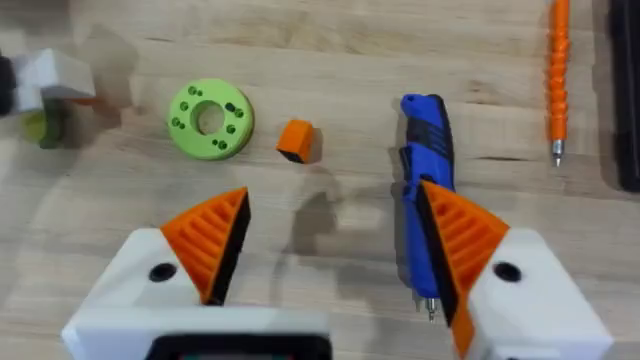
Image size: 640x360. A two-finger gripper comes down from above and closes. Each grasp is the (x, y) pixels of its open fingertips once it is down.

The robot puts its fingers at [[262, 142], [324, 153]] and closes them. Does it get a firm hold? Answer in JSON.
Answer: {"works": true}

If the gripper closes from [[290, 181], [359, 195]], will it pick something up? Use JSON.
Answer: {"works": false, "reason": "misses"}

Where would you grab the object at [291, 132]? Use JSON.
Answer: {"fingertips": [[273, 133], [317, 142]]}

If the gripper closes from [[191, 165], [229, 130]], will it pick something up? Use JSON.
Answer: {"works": false, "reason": "finger_hits_object"}

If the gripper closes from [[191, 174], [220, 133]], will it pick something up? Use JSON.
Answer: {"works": false, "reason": "finger_hits_object"}

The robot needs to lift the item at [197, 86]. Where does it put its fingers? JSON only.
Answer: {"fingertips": [[173, 148], [209, 76]]}

